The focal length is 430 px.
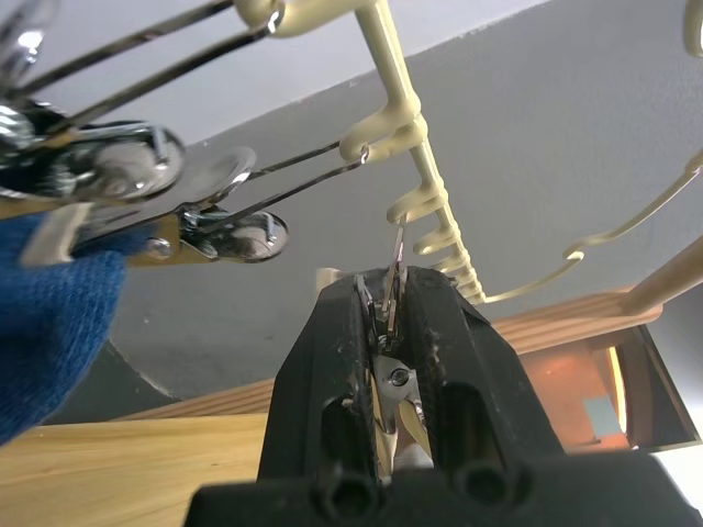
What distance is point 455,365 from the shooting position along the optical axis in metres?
0.065

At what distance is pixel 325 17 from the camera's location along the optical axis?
10.2cm

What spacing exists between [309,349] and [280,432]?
0.015 metres

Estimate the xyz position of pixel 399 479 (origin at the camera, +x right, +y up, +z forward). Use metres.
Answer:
(0.006, -0.025, 0.052)

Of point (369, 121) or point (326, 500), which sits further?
point (369, 121)

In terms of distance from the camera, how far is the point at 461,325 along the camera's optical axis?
7.3 cm

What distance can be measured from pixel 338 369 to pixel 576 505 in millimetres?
35

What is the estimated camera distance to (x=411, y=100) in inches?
4.22

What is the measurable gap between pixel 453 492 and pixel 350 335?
1.24 inches

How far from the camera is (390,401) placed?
94 millimetres

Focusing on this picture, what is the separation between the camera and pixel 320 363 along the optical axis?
2.73 inches

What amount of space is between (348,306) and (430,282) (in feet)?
0.058

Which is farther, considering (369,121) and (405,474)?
(369,121)

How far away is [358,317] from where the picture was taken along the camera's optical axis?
8.2 cm

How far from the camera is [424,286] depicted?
8.7cm

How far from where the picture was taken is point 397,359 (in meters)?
0.092

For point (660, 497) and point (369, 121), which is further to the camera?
point (369, 121)

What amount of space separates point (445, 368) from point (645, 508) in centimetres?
2.8

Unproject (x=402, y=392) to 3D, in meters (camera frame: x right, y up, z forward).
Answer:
(0.011, -0.027, 0.093)

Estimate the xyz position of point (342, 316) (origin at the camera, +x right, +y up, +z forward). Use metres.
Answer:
(-0.002, -0.010, 0.081)
